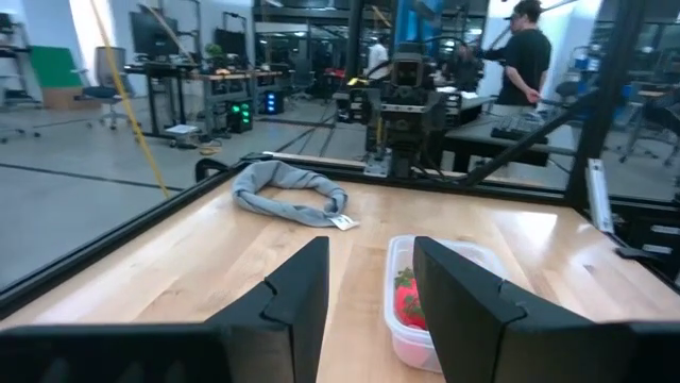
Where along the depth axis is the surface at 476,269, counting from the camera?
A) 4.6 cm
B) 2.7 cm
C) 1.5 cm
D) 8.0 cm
D) 8.0 cm

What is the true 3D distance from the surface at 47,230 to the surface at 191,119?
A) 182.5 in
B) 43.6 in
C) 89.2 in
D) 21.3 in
C) 89.2 in

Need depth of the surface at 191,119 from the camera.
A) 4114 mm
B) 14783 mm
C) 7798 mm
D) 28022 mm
A) 4114 mm

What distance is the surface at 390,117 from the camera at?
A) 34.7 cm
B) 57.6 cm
B) 57.6 cm

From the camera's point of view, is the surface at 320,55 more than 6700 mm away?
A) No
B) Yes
A) No

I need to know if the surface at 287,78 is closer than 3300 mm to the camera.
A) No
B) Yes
A) No

